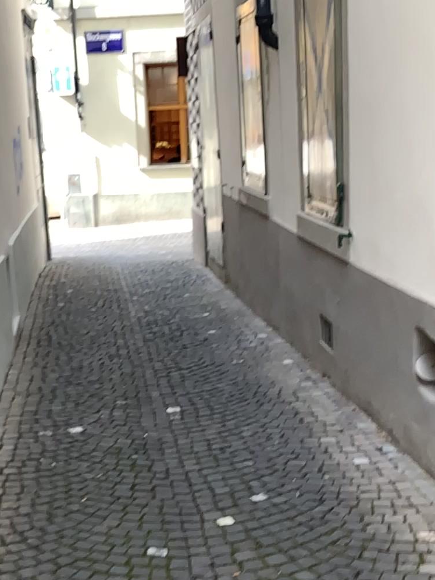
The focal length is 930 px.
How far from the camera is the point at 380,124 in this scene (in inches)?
182

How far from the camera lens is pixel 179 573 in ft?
10.8

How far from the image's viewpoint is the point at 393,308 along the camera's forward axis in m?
4.60

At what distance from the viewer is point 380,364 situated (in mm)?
4856

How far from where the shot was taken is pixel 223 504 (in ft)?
13.0

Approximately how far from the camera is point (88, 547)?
139 inches

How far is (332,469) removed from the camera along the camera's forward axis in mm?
4332

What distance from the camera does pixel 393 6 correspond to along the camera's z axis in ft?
14.1
